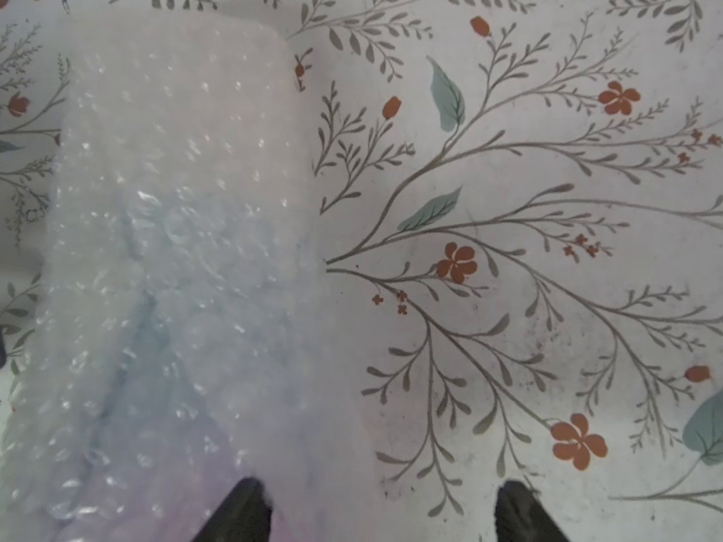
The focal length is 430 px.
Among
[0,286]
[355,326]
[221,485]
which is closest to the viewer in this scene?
[221,485]

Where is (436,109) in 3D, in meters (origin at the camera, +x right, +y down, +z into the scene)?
(0.033, -0.065, 0.183)

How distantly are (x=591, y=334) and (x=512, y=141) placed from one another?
0.079m

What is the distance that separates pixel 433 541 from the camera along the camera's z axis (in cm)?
16.3

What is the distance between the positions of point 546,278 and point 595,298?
0.064ft

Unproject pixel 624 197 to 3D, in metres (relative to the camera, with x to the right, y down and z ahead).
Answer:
(0.104, -0.027, 0.166)

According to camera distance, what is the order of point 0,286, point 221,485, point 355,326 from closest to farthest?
point 221,485, point 355,326, point 0,286

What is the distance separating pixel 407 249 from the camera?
177mm

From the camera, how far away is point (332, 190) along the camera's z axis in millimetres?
186

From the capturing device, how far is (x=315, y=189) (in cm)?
18.4

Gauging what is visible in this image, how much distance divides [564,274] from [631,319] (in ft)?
0.095

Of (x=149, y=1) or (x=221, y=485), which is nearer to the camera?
(x=221, y=485)

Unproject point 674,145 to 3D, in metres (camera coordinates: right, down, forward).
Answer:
(0.125, -0.047, 0.165)

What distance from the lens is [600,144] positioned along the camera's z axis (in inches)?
6.69

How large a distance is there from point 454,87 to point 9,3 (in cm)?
22.9

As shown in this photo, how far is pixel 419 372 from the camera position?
0.171 meters

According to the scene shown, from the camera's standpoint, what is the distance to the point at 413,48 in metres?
0.188

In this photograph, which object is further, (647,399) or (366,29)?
(366,29)

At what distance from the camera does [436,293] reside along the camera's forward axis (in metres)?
0.174

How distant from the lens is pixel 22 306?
20.2 centimetres

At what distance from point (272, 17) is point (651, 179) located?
0.177 metres

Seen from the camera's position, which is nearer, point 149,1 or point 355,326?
point 355,326

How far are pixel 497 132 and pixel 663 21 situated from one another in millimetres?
81
